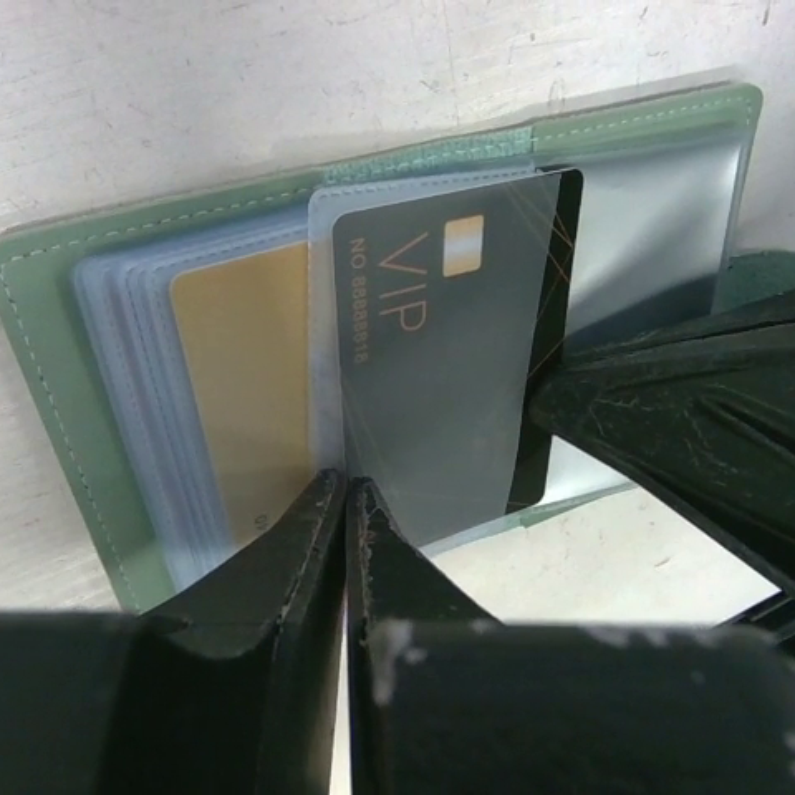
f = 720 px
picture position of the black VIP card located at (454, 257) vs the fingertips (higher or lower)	higher
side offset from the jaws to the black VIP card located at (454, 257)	right 2.1 centimetres
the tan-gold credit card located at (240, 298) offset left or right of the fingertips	left 1.9 centimetres
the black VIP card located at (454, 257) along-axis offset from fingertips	2.9 centimetres
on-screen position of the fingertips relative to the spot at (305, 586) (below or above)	above
